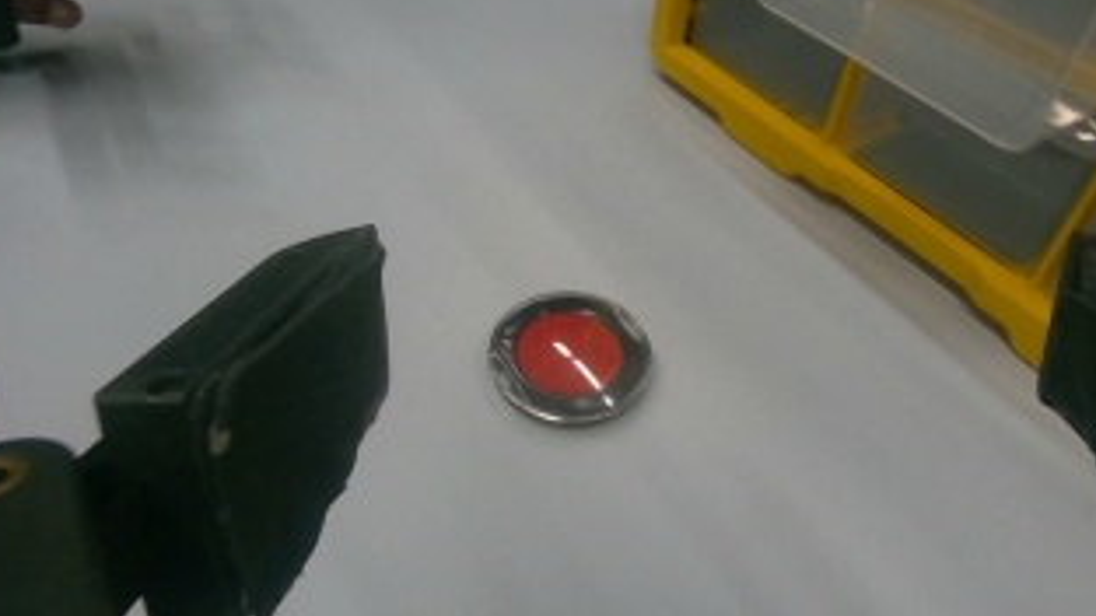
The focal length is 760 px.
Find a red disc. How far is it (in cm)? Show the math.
Pixel: (569, 355)
Endpoints: (516, 355), (621, 355)
Span in the image = 621 - 516 = 105 px
Physical span ≈ 3.9 cm
Distance from the camera = focal length · physical span / span in the image = 760 · 3.9 / 105 = 28.2 cm
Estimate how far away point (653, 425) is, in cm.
27.6
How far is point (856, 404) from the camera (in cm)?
29.5
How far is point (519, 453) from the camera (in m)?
0.260
